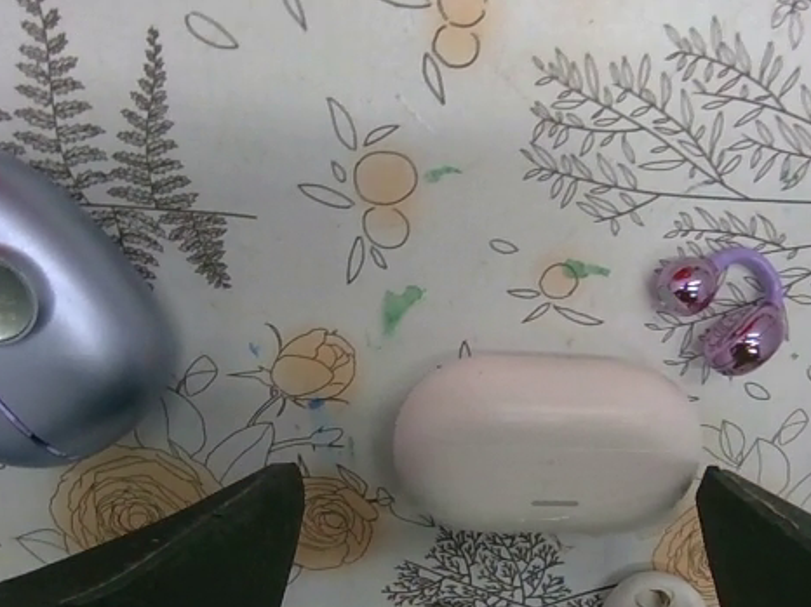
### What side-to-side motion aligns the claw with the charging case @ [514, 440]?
right 0.1 inches

